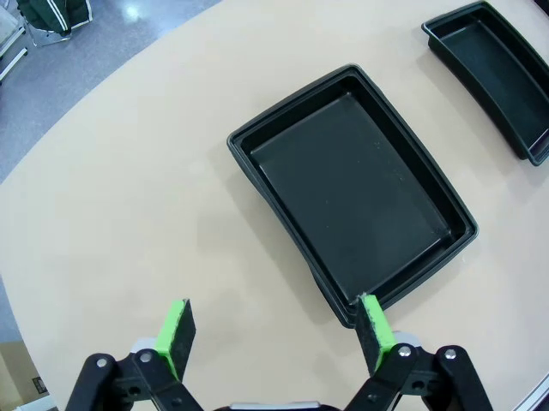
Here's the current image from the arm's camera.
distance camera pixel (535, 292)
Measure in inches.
8.9 inches.

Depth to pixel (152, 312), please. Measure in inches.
10.6 inches.

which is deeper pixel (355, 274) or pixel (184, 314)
Pixel (355, 274).

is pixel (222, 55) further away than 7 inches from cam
Yes.

